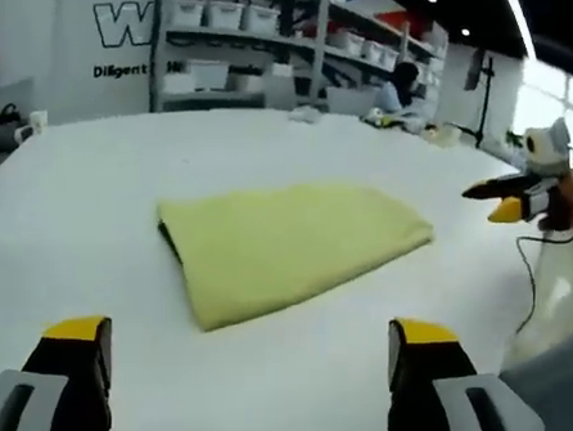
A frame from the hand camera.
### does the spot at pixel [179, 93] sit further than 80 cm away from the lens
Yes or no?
yes

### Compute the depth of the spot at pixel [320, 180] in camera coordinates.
Roughly 52.6 cm from the viewpoint.

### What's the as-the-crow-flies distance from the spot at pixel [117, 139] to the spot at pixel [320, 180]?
I get 53.7 cm.

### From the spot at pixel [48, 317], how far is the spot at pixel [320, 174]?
Somewhere around 51.6 cm.

